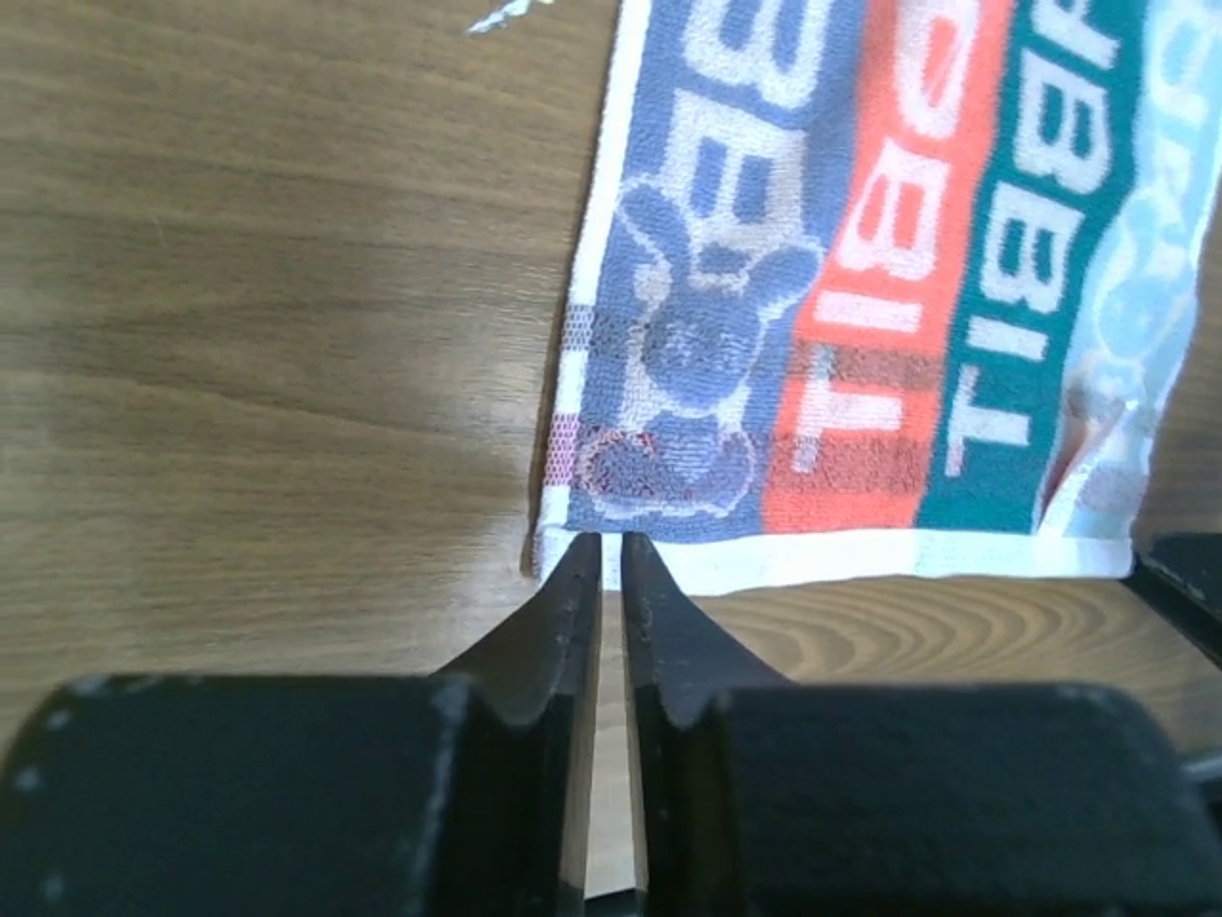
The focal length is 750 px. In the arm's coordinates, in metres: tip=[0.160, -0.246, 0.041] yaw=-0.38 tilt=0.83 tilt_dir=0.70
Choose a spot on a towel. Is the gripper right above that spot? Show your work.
Towel: at (881, 316)
Spot straight below the gripper: (546, 508)
Gap right in the picture ≈ 0.104 m
Gap up in the picture ≈ 0.045 m
Picture right, in the arm's axes = (cos(yaw), sin(yaw)) = (cos(-0.38), sin(-0.38)) = (0.929, -0.371)
Picture up, in the arm's axes = (-sin(yaw), cos(yaw)) = (0.371, 0.929)
Move = gap right * picture right + gap up * picture up = 0.104 * (0.929, -0.371) + 0.045 * (0.371, 0.929) = (0.113, 0.003) m
Goal = tip + move = (0.160, -0.246) + (0.113, 0.003) = (0.273, -0.243) m
Distance to move = sqrt(0.113^2 + 0.003^2) = 0.113 m
Lined up (within 0.02 m)? 0.113 >= 0.02, so no
